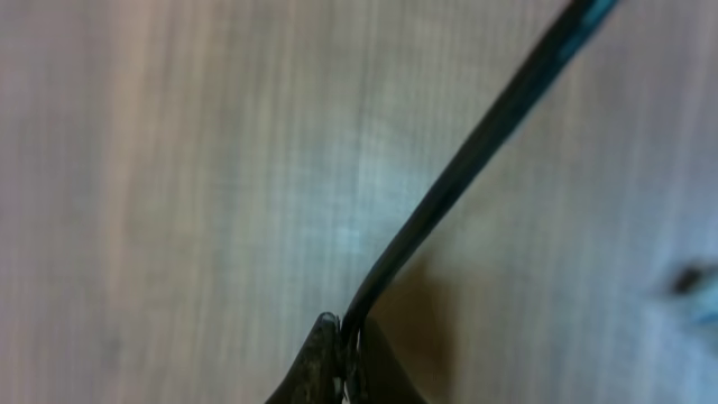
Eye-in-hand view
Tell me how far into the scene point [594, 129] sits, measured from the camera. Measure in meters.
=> 0.095
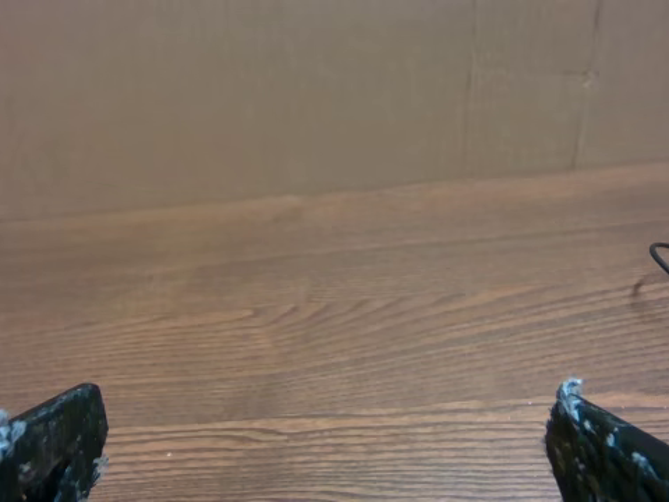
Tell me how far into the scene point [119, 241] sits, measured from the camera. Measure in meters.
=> 0.551
